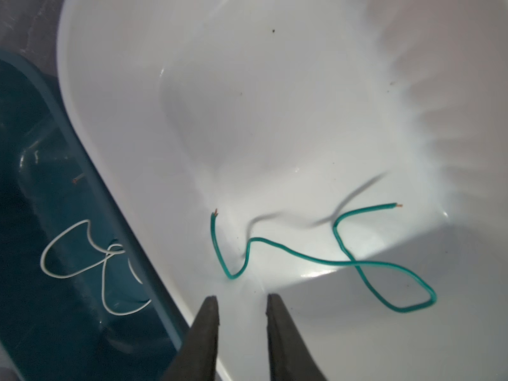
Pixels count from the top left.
Gripper needs to go left or right to reach the teal bin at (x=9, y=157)?
Answer:
Left
Gripper needs to go left or right to reach the white tub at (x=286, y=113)?
Answer:
Right
vertical gripper-frame offset to the white tub?
Answer:
Up: 6.5 centimetres
